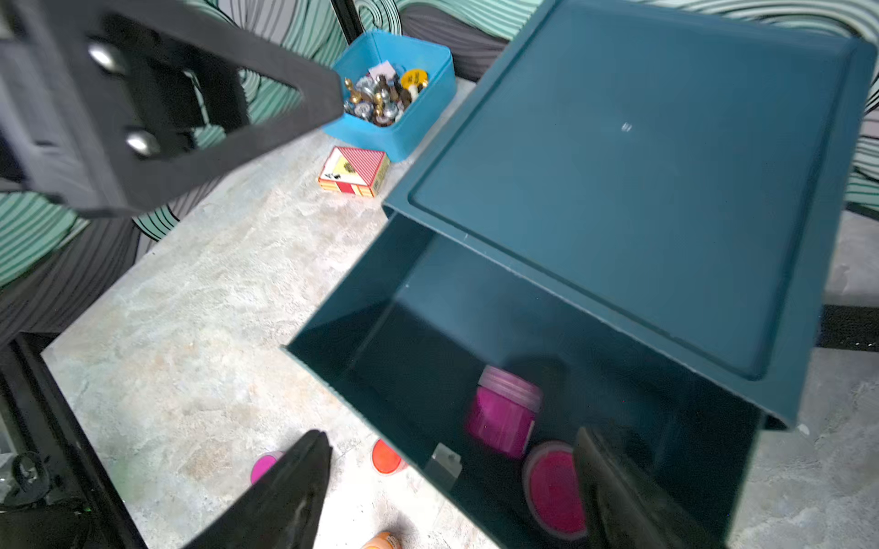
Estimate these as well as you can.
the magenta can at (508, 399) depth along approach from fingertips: 5.9 cm
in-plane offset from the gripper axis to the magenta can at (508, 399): right: 3.3 cm / down: 4.5 cm
